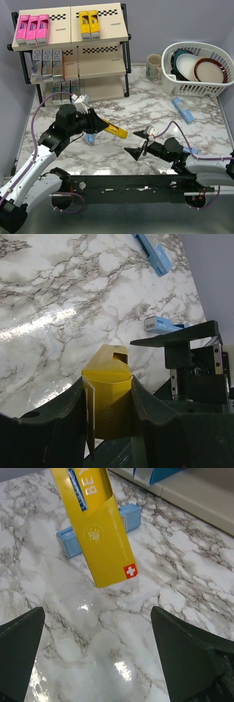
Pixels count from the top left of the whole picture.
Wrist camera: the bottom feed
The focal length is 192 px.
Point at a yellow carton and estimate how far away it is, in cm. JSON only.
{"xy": [100, 531], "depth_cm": 14.5}
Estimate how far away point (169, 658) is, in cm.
10.7
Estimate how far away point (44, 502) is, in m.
0.458
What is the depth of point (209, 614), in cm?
26.8
